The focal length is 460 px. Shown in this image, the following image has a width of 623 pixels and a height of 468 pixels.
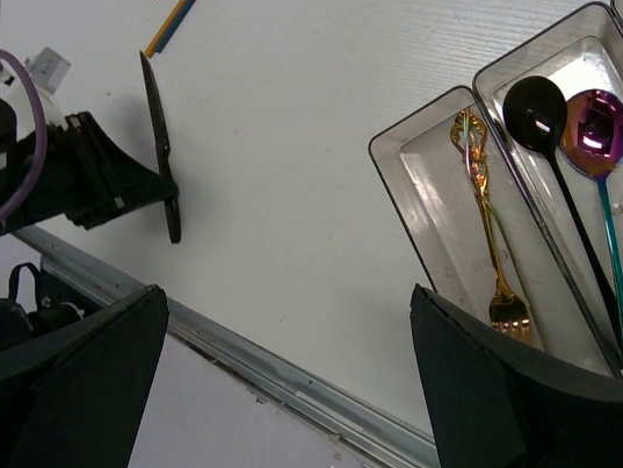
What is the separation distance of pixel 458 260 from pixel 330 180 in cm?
13.1

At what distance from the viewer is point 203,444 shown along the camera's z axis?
0.523 metres

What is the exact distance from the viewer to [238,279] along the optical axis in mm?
473

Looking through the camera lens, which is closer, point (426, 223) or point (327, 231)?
point (426, 223)

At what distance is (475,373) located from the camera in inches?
3.69

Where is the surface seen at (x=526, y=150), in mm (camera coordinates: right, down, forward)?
(154, -60, 327)

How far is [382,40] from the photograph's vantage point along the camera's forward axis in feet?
1.222

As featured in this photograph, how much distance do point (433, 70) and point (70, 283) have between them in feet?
1.778

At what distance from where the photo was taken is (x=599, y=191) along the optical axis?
306mm

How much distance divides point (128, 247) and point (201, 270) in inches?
4.79

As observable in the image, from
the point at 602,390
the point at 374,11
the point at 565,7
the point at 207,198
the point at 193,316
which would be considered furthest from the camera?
the point at 193,316

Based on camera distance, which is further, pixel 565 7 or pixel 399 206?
pixel 399 206

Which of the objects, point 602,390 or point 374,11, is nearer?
point 602,390

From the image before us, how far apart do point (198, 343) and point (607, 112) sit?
441mm

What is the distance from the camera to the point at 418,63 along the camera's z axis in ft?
1.181

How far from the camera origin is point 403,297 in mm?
386

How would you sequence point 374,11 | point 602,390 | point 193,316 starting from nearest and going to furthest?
1. point 602,390
2. point 374,11
3. point 193,316

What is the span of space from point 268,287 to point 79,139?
0.219 metres

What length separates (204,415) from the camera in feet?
1.696

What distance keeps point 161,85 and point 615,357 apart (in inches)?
19.17

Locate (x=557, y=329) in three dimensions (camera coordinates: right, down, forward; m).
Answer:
(0.179, 0.069, 0.328)

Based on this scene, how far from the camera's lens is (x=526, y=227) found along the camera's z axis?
33.3 cm

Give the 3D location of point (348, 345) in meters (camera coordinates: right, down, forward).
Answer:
(0.034, 0.103, 0.416)
